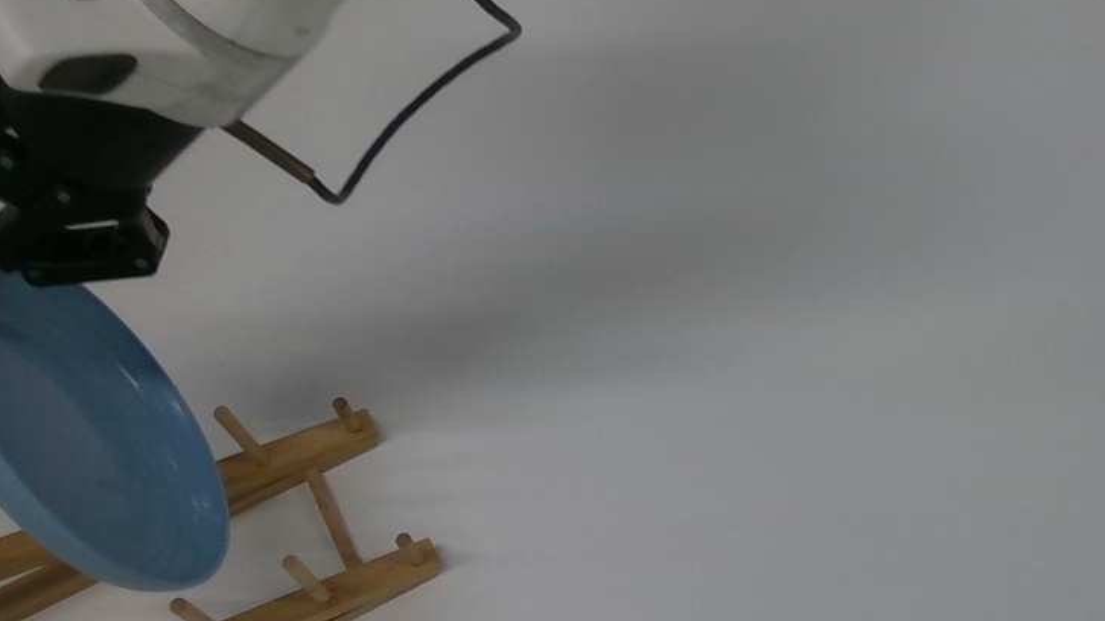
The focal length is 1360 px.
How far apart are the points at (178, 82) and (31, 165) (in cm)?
10.9
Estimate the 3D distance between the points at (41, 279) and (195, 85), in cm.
15.7
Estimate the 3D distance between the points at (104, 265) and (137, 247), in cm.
1.7
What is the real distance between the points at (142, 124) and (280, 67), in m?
0.058
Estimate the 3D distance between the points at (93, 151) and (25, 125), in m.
0.026
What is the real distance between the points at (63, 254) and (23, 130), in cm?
10.3
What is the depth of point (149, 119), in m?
0.529
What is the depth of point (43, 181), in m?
0.570
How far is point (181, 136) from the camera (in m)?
0.544
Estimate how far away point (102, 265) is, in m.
0.601
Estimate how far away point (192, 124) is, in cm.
54.7
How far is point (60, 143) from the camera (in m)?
0.529
